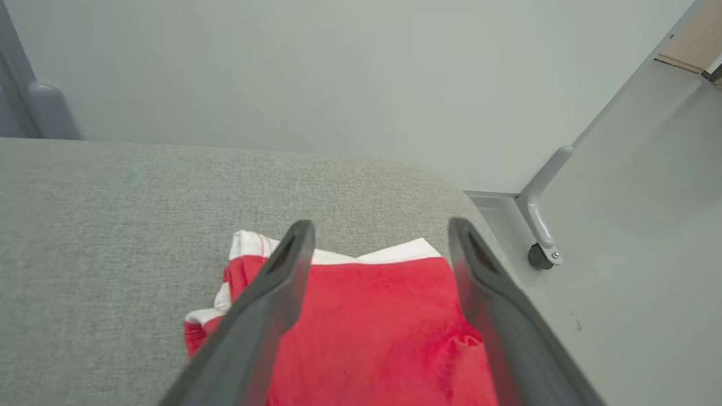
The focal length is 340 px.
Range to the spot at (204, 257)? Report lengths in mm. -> 214 mm from the camera.
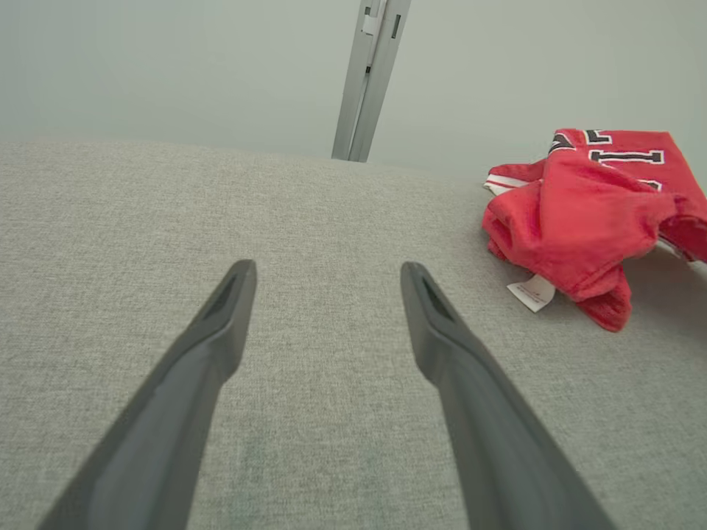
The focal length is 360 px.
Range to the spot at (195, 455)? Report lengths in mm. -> 66 mm from the camera.
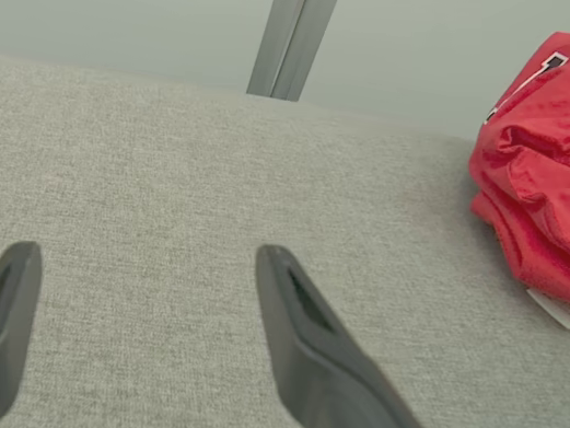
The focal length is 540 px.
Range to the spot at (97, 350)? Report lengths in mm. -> 182 mm from the camera.
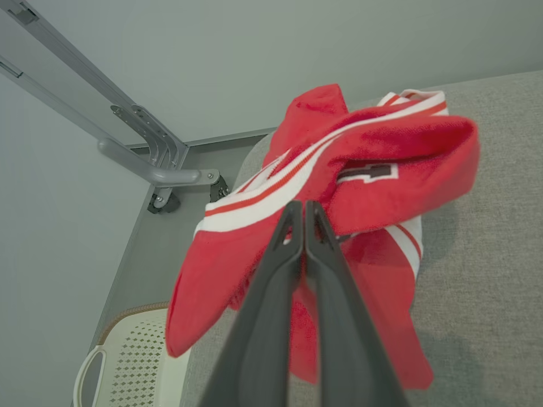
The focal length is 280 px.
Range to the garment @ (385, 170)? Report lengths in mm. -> 129 mm from the camera.
